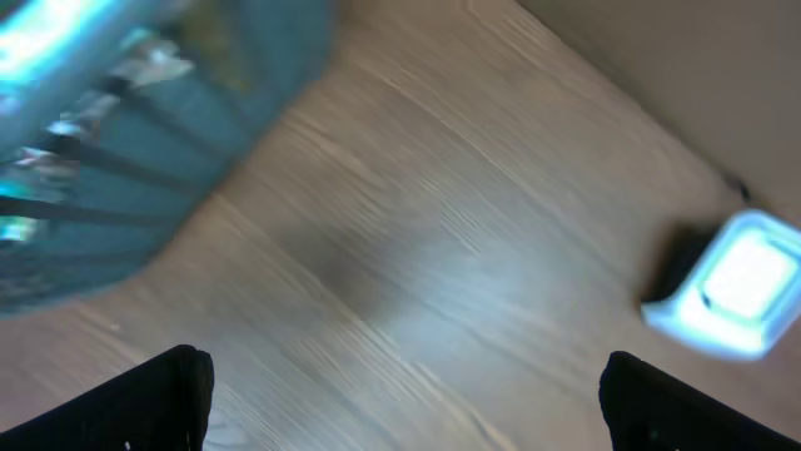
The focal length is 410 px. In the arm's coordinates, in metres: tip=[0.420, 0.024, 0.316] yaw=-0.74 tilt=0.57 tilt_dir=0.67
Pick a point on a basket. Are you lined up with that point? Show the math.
Basket: at (127, 150)
Going straight down, the gripper lands at: (366, 291)
Error right in the picture: about -0.228 m
Error up in the picture: about 0.130 m
Picture right, in the arm's axes = (cos(yaw), sin(yaw)) = (cos(-0.74), sin(-0.74)) = (0.738, -0.674)
Picture up, in the arm's axes = (-sin(yaw), cos(yaw)) = (0.674, 0.738)
Move = error right * picture right + error up * picture up = -0.228 * (0.738, -0.674) + 0.130 * (0.674, 0.738) = (-0.081, 0.250) m
New position = tip + move = (0.420, 0.024) + (-0.081, 0.250) = (0.339, 0.274) m
Length of the move = sqrt((-0.081)^2 + 0.250^2) = 0.263 m
Lined up (within 0.02 m)? 0.263 >= 0.02, so no
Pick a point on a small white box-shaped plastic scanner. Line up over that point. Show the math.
Small white box-shaped plastic scanner: at (739, 287)
Going straight down, the gripper lands at: (366, 291)
Error right in the picture: about 0.337 m
Error up in the picture: about 0.009 m
Picture right, in the arm's axes = (cos(yaw), sin(yaw)) = (cos(-0.74), sin(-0.74)) = (0.738, -0.674)
Picture up, in the arm's axes = (-sin(yaw), cos(yaw)) = (0.674, 0.738)
Move = error right * picture right + error up * picture up = 0.337 * (0.738, -0.674) + 0.009 * (0.674, 0.738) = (0.255, -0.220) m
New position = tip + move = (0.420, 0.024) + (0.255, -0.220) = (0.675, -0.196) m
Length of the move = sqrt(0.255^2 + (-0.220)^2) = 0.337 m
Lined up before moving (within 0.02 m)? 0.337 >= 0.02, so no
